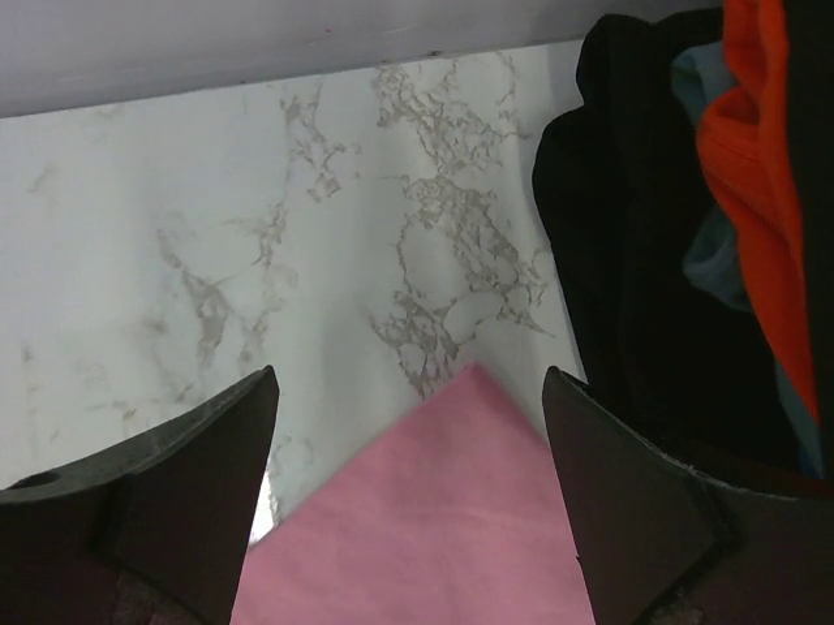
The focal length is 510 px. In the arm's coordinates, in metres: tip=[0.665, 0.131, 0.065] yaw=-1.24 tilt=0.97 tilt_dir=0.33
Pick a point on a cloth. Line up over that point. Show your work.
Cloth: pixel (438, 527)
Going straight down, the gripper lands at: (409, 381)
Error right in the picture ~ 0.010 m
Error up in the picture ~ -0.054 m
Picture right, in the arm's axes = (cos(yaw), sin(yaw)) = (cos(-1.24), sin(-1.24)) = (0.325, -0.946)
Picture up, in the arm's axes = (-sin(yaw), cos(yaw)) = (0.946, 0.325)
Move = error right * picture right + error up * picture up = 0.010 * (0.325, -0.946) + (-0.054) * (0.946, 0.325) = (-0.048, -0.027) m
Goal = tip + move = (0.665, 0.131) + (-0.048, -0.027) = (0.617, 0.104) m
Distance to move = sqrt((-0.048)**2 + (-0.027)**2) = 0.055 m
Lined up already (within 0.02 m)? 0.055 >= 0.02, so no
